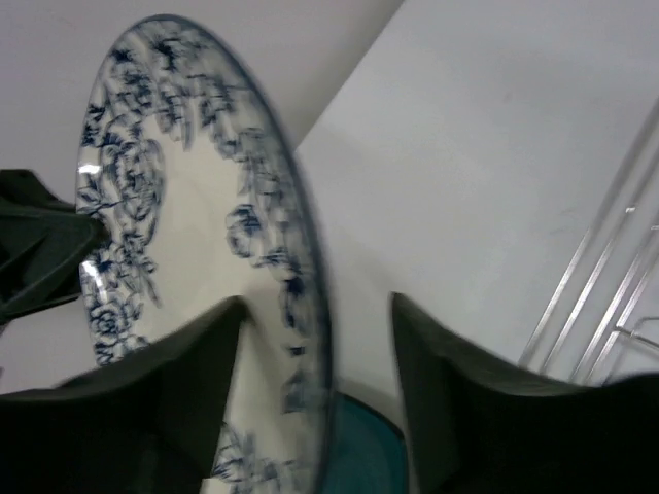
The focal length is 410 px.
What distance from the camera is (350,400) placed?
366mm

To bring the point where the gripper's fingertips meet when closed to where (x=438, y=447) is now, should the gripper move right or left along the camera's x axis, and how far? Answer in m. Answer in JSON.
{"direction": "right", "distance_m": 0.027}

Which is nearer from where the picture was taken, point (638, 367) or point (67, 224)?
point (67, 224)

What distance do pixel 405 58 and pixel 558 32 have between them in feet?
0.559

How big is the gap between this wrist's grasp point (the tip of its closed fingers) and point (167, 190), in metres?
0.085

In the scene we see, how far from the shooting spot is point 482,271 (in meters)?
0.342

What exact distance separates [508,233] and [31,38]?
1.648 ft

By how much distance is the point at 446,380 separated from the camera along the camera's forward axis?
0.244 feet

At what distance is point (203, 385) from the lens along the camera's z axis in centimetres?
9.8

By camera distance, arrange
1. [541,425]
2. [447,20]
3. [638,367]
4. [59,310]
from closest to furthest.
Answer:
[541,425] < [638,367] < [447,20] < [59,310]

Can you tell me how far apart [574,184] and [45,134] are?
0.552 metres

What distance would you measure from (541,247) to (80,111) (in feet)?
1.669

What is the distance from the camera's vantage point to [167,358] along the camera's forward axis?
0.086m

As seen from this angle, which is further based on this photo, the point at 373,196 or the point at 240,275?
the point at 373,196

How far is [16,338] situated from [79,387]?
72.4 centimetres

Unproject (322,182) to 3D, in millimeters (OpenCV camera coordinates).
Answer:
(-11, -84, 512)

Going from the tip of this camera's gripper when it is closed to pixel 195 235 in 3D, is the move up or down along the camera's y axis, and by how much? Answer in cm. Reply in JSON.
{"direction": "up", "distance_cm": 2.5}

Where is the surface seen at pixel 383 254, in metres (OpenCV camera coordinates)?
(0.053, 0.005, 0.415)

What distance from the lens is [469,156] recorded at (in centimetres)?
38.3

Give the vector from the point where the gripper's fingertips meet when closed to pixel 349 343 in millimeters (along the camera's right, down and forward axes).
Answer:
(23, 74, 259)

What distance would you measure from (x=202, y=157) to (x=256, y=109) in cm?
3.9

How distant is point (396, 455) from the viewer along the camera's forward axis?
0.321 m

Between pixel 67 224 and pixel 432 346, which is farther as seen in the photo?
pixel 67 224

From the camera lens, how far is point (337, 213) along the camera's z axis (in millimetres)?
477

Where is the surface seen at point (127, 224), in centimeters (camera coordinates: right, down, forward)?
(-10.7, -1.3, 21.2)

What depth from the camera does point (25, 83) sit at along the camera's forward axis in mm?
432

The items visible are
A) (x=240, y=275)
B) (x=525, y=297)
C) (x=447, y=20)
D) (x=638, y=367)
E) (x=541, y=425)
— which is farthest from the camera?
(x=447, y=20)
